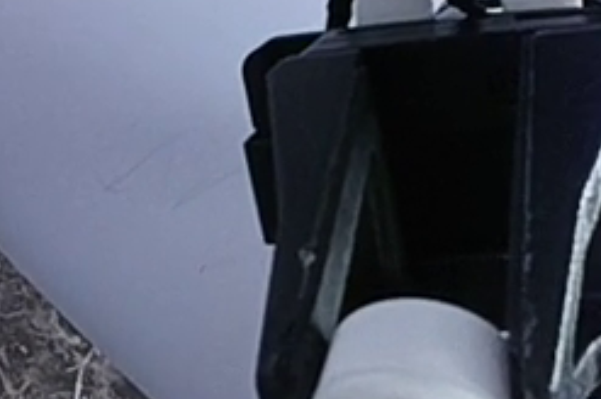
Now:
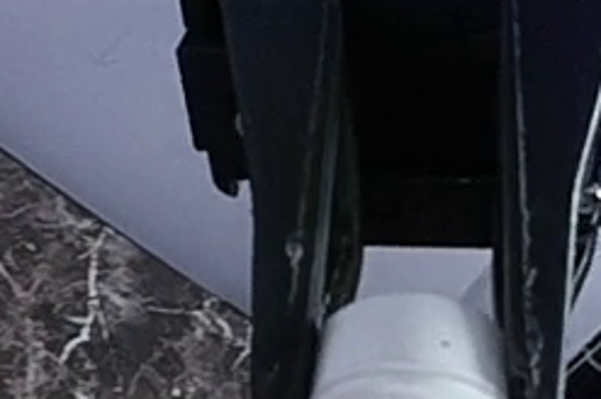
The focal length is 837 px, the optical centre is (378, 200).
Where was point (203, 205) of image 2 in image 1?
[180, 347]
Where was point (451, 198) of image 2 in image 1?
moved
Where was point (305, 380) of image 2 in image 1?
on the gripper
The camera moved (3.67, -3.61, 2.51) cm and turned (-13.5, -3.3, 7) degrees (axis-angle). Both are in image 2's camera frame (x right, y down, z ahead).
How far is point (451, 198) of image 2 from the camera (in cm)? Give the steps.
Match in image 1: it moved, so can't triangulate
Depth by eye ≈ 17.5 cm
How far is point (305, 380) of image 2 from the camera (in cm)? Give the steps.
Match in image 1: it moves with the camera, so can't triangulate
Depth by eye ≈ 10.8 cm
